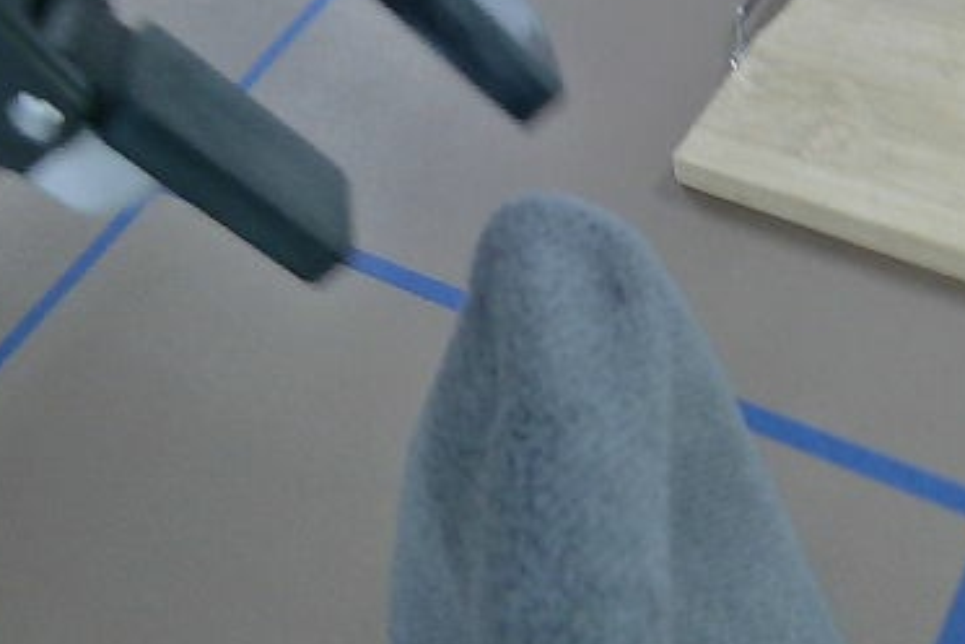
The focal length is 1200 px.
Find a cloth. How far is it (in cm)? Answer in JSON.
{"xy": [610, 616], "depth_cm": 13.6}
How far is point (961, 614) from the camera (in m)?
0.372
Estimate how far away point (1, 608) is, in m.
0.463
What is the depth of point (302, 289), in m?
0.527
